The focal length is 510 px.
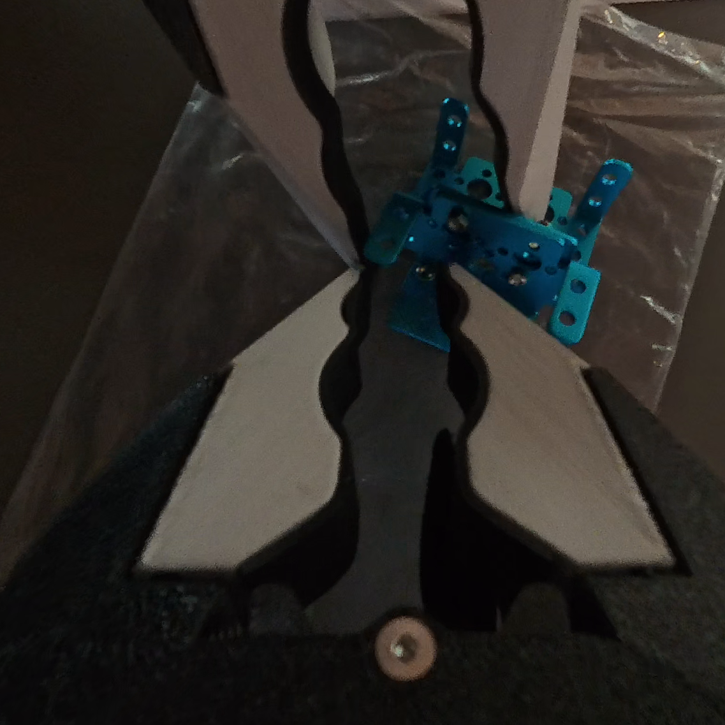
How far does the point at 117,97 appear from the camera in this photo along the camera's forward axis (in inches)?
6.79

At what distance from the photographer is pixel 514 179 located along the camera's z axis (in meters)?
0.121

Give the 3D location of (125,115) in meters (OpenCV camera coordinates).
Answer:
(-0.077, -0.083, 0.172)

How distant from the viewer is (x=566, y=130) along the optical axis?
16.2 centimetres

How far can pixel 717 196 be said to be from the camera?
0.516ft

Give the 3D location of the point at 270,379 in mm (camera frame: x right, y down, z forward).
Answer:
(-16, 2, 95)

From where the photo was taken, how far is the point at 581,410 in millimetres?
83

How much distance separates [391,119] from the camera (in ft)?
0.544

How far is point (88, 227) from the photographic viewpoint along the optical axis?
17.1 centimetres

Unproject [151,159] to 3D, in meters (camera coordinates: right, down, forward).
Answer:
(-0.068, -0.068, 0.171)

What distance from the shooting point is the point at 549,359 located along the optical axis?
3.69 inches

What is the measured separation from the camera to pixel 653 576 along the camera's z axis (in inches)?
2.41

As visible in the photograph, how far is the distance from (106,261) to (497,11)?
0.136 m
